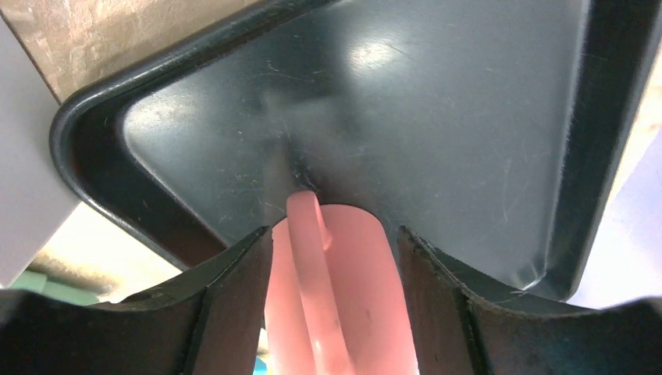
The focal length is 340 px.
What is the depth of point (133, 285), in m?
0.223
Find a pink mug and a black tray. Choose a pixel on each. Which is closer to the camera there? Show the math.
Pink mug: at (339, 328), depth ≈ 13.8 cm
Black tray: at (439, 111), depth ≈ 16.8 cm
Depths: 13.8 < 16.8
Answer: pink mug
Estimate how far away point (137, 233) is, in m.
0.158
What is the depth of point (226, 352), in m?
0.087
